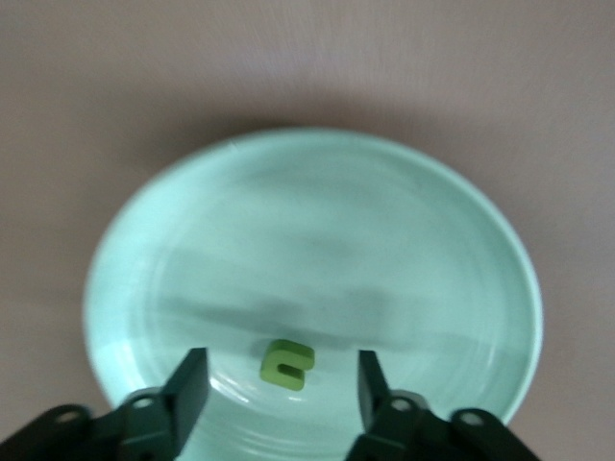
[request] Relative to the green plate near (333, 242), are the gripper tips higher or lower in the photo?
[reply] lower
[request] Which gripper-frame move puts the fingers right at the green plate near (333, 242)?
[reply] right by 0.9 in / up by 2.1 in / forward by 0.5 in
